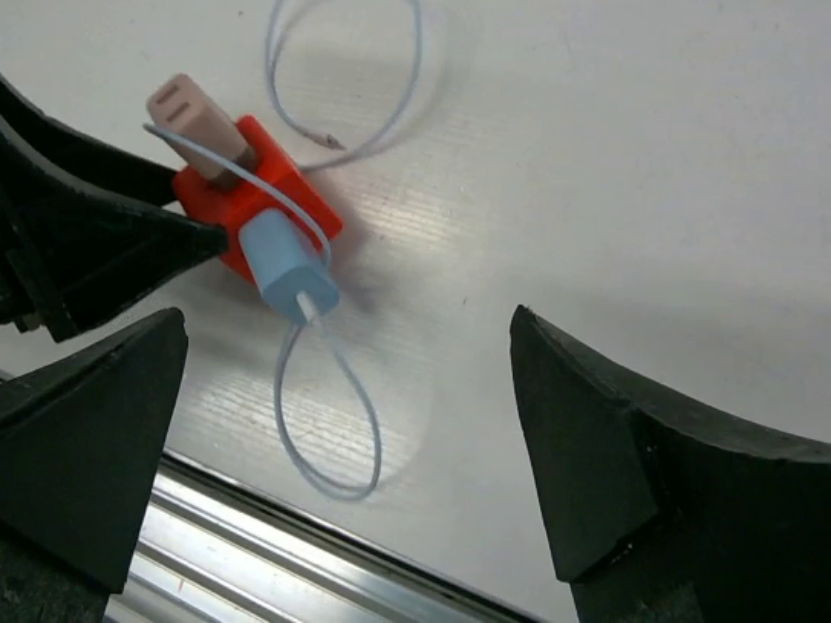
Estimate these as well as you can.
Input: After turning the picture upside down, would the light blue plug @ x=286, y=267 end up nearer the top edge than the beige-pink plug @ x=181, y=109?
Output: yes
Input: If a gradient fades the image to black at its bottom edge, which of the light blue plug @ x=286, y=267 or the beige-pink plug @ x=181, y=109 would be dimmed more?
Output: the light blue plug
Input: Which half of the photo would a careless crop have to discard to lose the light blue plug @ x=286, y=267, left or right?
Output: left
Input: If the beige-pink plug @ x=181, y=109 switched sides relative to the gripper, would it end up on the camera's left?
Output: no
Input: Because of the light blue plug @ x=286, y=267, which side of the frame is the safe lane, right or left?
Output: right
